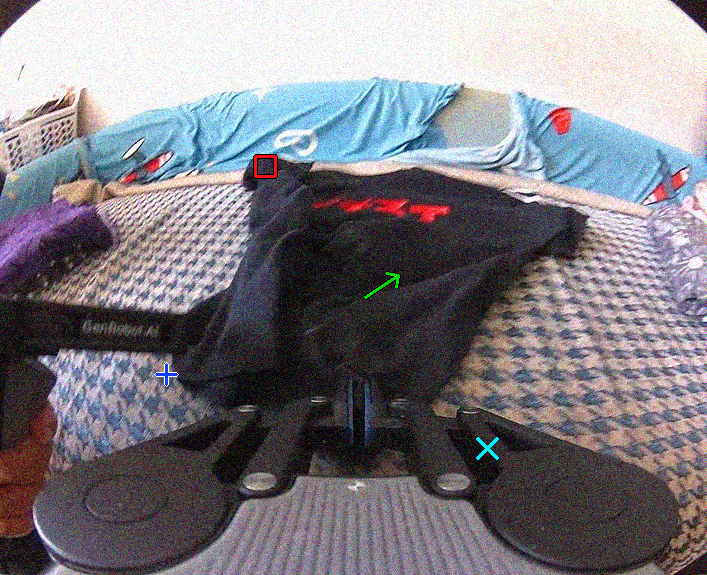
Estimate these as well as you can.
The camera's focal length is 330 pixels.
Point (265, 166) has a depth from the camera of 17.0 inches.
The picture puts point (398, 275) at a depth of 10.5 inches.
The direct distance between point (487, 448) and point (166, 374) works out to 8.4 inches.
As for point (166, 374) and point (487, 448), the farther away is point (166, 374).
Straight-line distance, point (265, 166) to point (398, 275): 11.4 inches.
